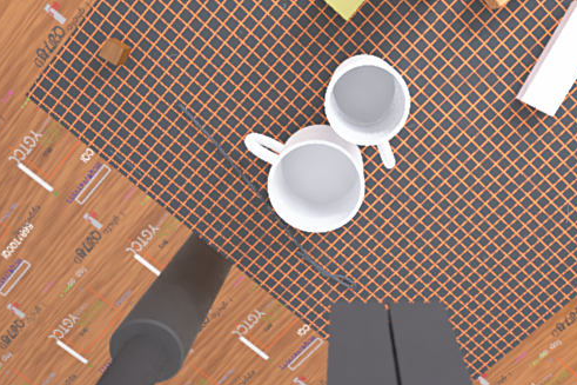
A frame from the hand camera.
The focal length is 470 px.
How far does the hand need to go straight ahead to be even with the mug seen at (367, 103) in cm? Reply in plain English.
39.4cm in the pointing direction.
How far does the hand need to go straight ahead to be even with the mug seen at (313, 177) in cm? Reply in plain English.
39.5cm in the pointing direction.
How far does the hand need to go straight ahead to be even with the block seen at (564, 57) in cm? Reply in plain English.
37.6cm in the pointing direction.
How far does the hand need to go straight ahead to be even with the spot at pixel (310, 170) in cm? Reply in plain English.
39.5cm in the pointing direction.
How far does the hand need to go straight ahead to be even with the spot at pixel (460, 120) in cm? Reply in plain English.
39.7cm in the pointing direction.
